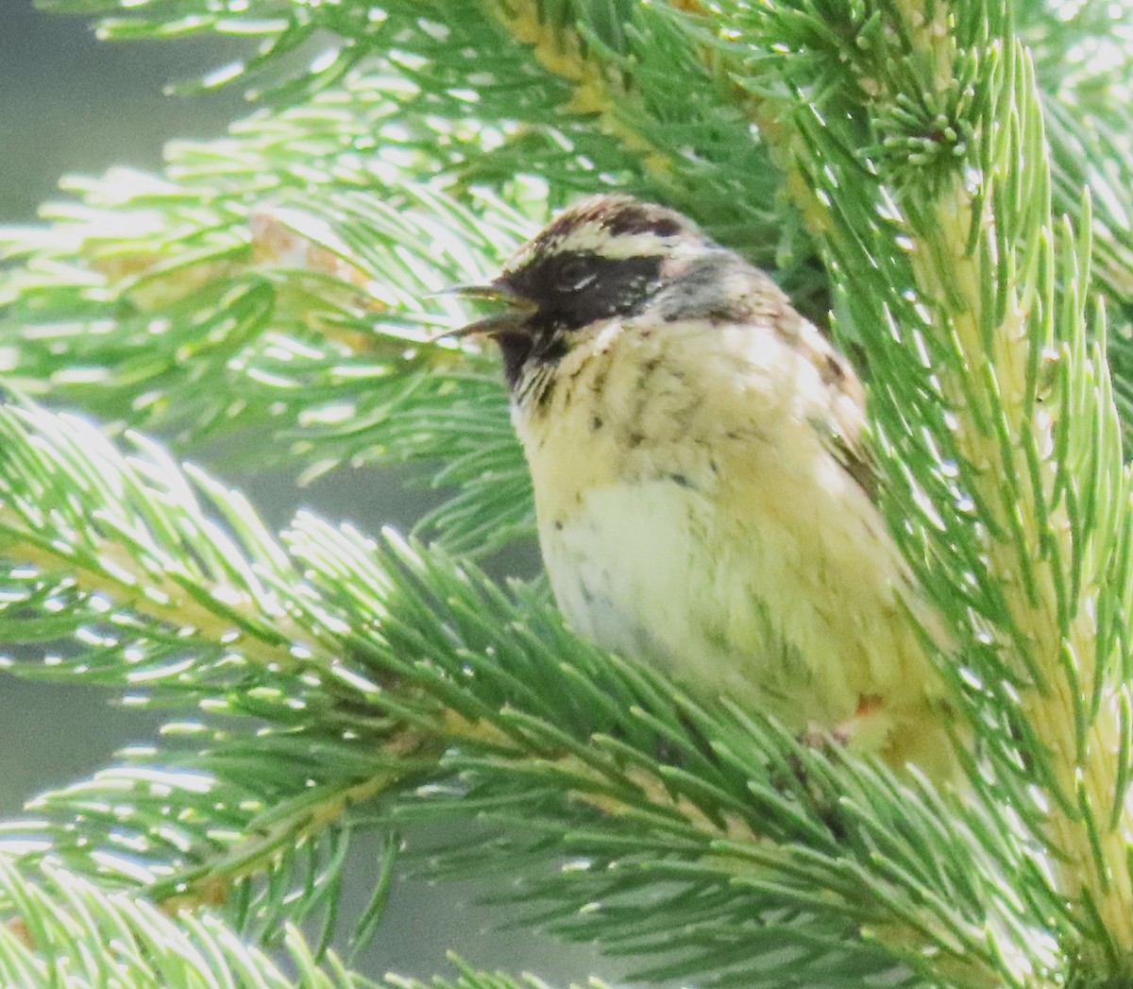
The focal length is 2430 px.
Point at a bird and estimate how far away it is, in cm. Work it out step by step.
Position in the image: (710, 480)
Edges: (548, 226), (933, 775)
Span in pixels = √((933 − 548)² + (775 − 226)²) = 671 px
Real span ≈ 9.3 cm
Depth = focal length × real span / span in pixels = 2430 × 9.3 / 671 = 33.7 cm
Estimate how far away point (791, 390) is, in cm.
34.2
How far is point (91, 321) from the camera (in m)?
0.359
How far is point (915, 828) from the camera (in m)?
0.256
